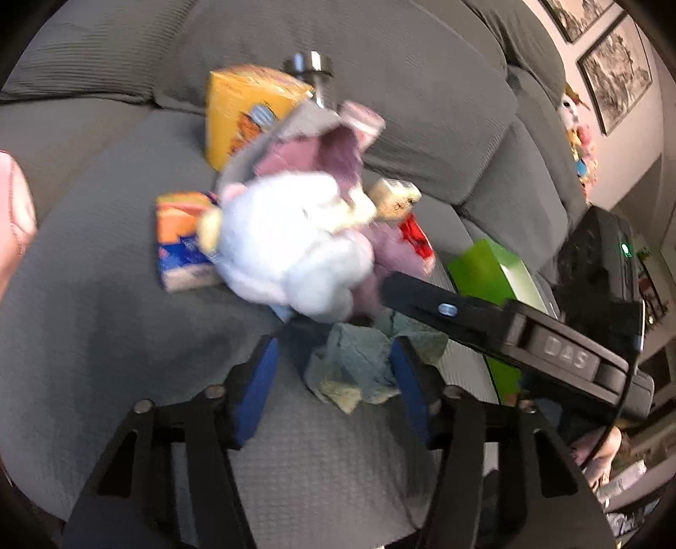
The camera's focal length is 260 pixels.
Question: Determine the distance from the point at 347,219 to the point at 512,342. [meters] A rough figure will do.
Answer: Approx. 0.18 m.

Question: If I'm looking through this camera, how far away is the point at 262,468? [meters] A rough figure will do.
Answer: Approx. 0.12 m.

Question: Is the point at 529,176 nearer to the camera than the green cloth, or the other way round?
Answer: The green cloth.

